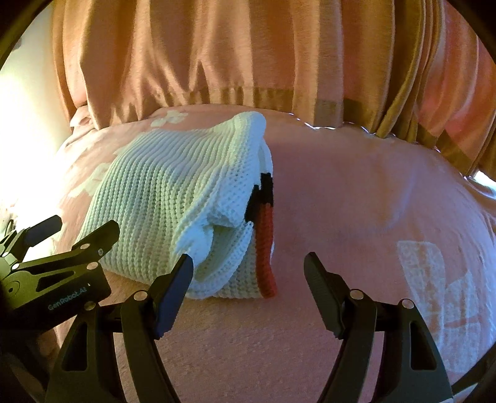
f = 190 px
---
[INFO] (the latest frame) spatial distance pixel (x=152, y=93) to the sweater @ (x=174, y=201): 47 cm
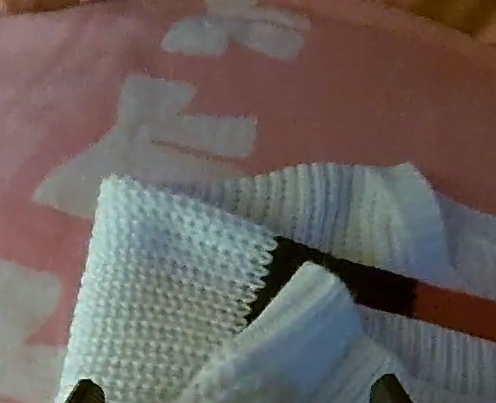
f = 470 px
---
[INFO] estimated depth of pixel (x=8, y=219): 19 cm
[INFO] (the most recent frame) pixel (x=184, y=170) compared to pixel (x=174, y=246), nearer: pixel (x=174, y=246)
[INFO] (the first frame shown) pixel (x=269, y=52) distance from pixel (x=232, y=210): 42 cm
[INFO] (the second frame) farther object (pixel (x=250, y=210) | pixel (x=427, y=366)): pixel (x=250, y=210)
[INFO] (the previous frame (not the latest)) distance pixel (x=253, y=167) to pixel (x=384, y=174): 26 cm
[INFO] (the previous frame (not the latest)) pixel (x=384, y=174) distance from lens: 27 cm
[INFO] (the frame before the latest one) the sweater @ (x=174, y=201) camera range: 15 cm
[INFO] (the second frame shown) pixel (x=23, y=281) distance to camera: 17 cm
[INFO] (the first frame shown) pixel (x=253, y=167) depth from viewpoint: 18 cm
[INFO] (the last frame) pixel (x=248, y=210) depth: 19 cm
